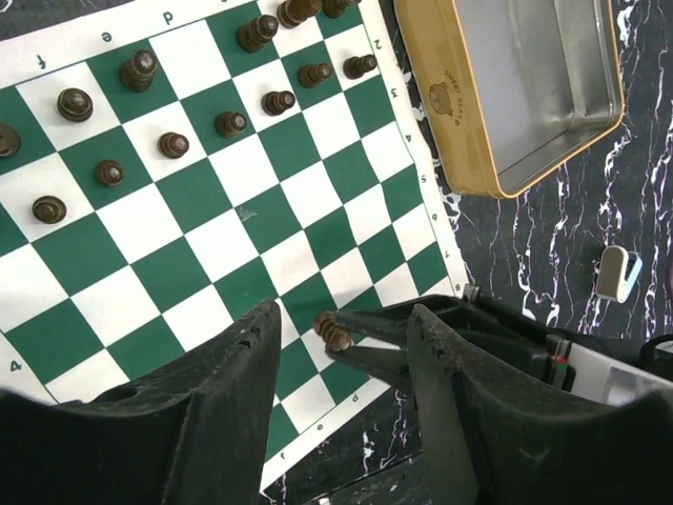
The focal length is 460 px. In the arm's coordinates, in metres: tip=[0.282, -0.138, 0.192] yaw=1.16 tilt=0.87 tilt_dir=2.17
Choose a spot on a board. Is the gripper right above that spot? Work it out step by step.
Board: at (290, 216)
Where the gripper would land: (201, 242)
Error right in the image ≈ 0.063 m
Error up in the image ≈ 0.015 m
Image right, in the arm's axes = (cos(yaw), sin(yaw)) = (cos(1.16), sin(1.16)) = (0.399, 0.917)
Image up, in the arm's axes = (-sin(yaw), cos(yaw)) = (-0.917, 0.399)
Move = error right × image right + error up × image up = 0.063 × (0.399, 0.917) + 0.015 × (-0.917, 0.399) = (0.011, 0.064) m
Target = tip + move = (0.282, -0.138) + (0.011, 0.064) = (0.293, -0.074) m
Distance to move = √(0.011² + 0.064²) = 0.065 m
Lined up (within 0.02 m)? 0.065 ≥ 0.02, so no
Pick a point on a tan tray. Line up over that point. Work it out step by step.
Tan tray: at (516, 67)
Where the gripper would land: (201, 242)
Error right in the image ≈ 0.289 m
Error up in the image ≈ 0.142 m
Image right, in the arm's axes = (cos(yaw), sin(yaw)) = (cos(1.16), sin(1.16)) = (0.399, 0.917)
Image up, in the arm's axes = (-sin(yaw), cos(yaw)) = (-0.917, 0.399)
Move = error right × image right + error up × image up = 0.289 × (0.399, 0.917) + 0.142 × (-0.917, 0.399) = (-0.015, 0.322) m
Target = tip + move = (0.282, -0.138) + (-0.015, 0.322) = (0.267, 0.184) m
Distance to move = √((-0.015)² + 0.322²) = 0.322 m
Lined up before moving (within 0.02 m)? 0.322 ≥ 0.02, so no
